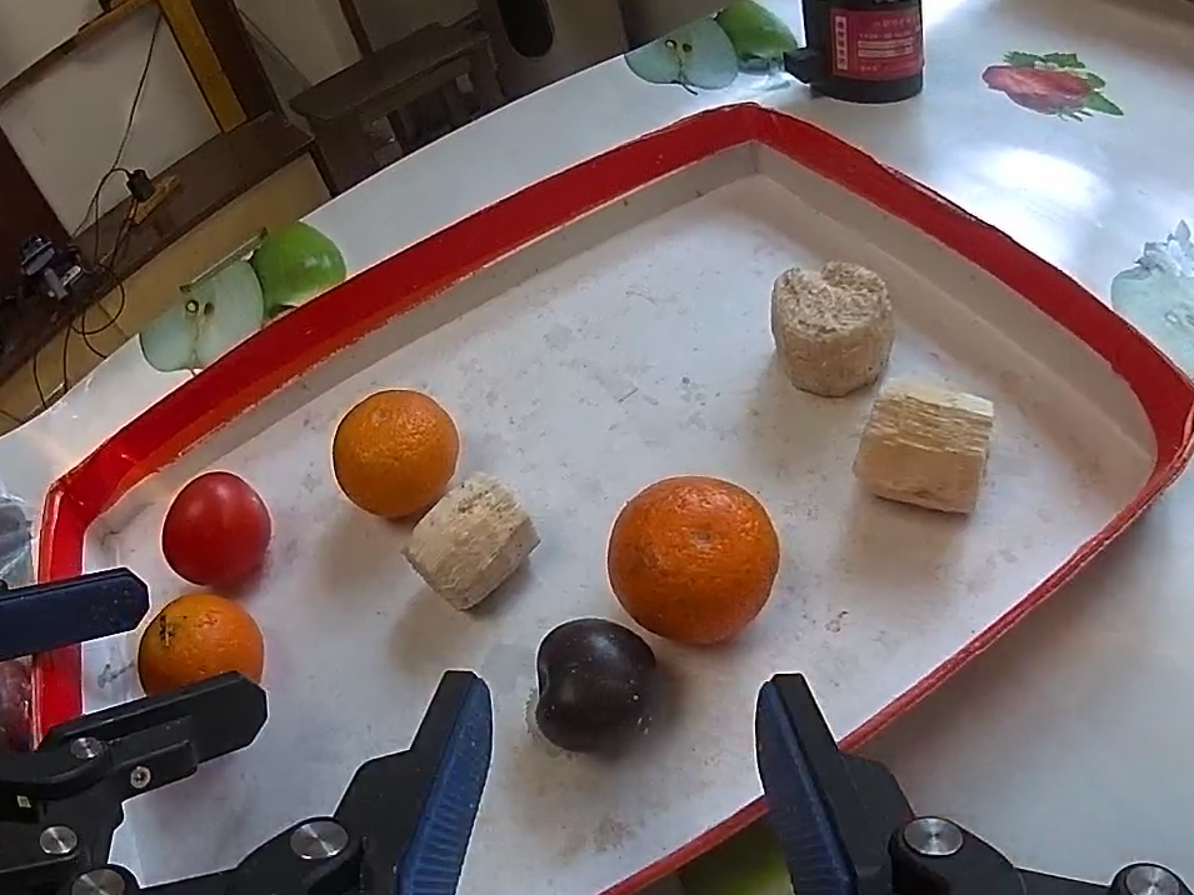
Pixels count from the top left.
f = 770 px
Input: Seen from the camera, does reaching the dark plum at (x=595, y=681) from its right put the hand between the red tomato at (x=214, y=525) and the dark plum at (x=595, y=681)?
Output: no
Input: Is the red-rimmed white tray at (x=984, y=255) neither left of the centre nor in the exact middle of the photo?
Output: yes
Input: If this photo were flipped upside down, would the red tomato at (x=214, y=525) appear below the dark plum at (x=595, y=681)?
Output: yes
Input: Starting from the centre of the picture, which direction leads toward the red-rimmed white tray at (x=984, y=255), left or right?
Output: right
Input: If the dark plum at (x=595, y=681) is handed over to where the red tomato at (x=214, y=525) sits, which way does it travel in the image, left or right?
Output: left
